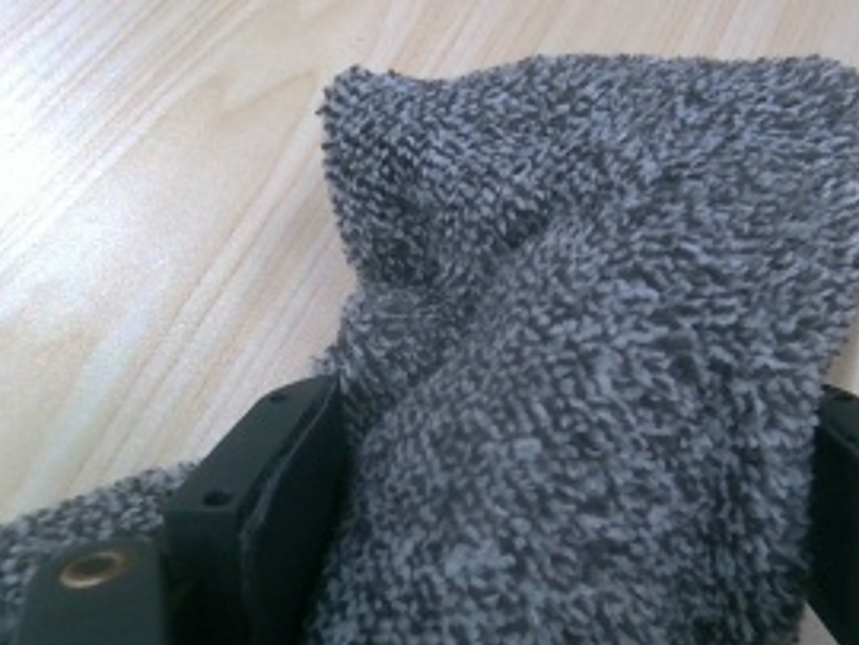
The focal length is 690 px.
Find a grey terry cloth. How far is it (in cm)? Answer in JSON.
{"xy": [612, 211], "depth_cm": 8.4}
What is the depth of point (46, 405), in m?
0.130
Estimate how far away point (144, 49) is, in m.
0.176
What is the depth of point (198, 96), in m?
0.167
